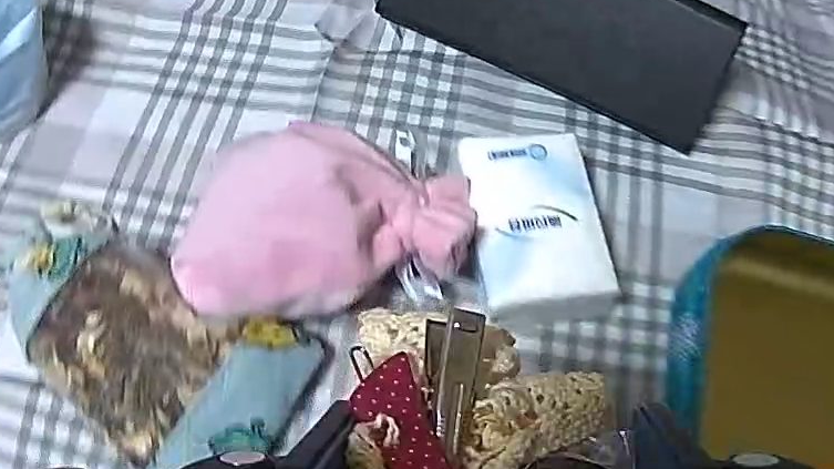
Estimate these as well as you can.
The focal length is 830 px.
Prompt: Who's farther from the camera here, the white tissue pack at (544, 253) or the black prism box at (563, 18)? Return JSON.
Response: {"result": "black prism box"}

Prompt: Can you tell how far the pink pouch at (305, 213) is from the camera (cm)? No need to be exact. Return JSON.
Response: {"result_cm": 28}

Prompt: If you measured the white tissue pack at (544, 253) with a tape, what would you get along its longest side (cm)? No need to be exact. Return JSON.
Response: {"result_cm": 7}

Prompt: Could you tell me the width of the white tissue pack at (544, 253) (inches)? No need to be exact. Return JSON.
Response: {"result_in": 2}

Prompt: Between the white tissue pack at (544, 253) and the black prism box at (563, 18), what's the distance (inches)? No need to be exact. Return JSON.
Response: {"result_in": 5}

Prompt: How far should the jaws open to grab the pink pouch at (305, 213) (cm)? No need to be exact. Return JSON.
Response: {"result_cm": 7}

